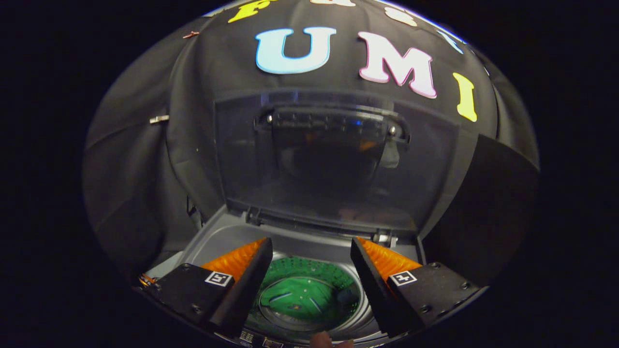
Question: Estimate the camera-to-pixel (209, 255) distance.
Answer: ~18.2cm

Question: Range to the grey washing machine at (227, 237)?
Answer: ~22.3cm

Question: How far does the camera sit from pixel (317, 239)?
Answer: ~23.7cm

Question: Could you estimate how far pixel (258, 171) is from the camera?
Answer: ~22.4cm

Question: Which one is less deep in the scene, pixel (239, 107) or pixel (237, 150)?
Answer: pixel (239, 107)

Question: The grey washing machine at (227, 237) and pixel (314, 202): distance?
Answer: ~16.2cm

